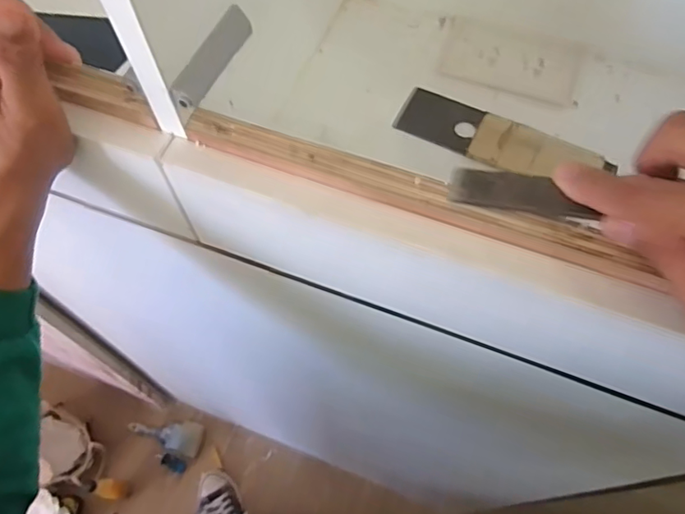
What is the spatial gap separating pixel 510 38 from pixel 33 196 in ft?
1.36

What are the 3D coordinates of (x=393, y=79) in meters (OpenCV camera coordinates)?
(0.046, -0.158, 0.467)

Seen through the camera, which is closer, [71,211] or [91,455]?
[71,211]

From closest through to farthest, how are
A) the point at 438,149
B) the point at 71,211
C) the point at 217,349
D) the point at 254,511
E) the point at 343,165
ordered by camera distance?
1. the point at 343,165
2. the point at 438,149
3. the point at 71,211
4. the point at 217,349
5. the point at 254,511

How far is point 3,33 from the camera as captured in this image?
250 mm

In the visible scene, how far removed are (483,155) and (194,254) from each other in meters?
0.83

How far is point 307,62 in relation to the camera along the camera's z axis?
471mm

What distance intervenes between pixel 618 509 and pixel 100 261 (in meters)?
1.07

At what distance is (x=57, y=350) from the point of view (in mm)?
1207

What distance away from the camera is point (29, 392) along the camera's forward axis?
0.38 metres

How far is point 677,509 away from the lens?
0.81 m

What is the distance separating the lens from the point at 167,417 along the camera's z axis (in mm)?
1503

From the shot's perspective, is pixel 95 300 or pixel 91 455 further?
pixel 91 455

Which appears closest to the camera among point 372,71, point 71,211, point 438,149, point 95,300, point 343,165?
point 343,165

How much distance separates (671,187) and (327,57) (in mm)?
334

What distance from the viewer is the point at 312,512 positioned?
1.36m

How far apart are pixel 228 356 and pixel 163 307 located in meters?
0.19

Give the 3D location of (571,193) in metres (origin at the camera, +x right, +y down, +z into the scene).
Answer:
(0.120, -0.033, 0.274)

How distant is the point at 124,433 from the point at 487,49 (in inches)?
54.66

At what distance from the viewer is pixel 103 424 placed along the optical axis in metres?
1.44

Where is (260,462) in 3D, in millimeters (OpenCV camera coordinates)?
(-221, 556, 1419)

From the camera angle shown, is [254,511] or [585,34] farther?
[254,511]

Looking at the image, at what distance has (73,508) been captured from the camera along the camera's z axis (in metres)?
1.35
